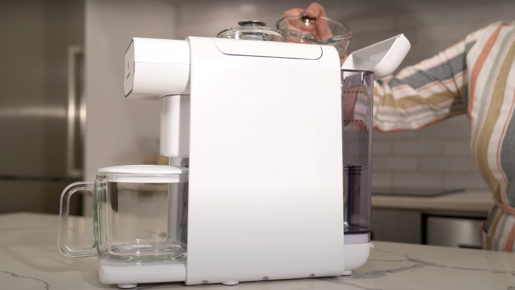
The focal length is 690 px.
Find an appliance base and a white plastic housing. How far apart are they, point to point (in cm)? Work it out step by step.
Appliance base: at (178, 268), depth ≈ 81.1 cm
White plastic housing: at (251, 156), depth ≈ 82.3 cm
Offset in the image plane ≈ 15.8 cm
Depth offset = 82.3 − 81.1 = 1.2 cm
Distance = √(offset in the image plane² + depth offset²) = √(15.8² + 1.2²) = 15.8 cm
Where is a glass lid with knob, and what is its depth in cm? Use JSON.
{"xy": [316, 32], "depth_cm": 106.5}
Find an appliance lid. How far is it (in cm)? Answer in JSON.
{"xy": [145, 170], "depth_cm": 79.9}
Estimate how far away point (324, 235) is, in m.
0.845
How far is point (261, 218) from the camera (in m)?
0.825
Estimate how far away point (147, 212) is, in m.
0.805
